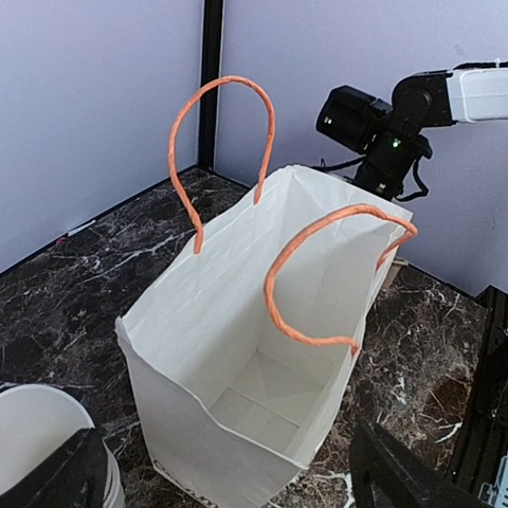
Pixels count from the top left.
Input: Distance the end effector must still advance to draw even with the paper bag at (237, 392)? No need to be exact.
Output: About 258 mm
Input: In this wrist-cam shot, is the paper bag on the left or the right side of the fingers?
Output: Right
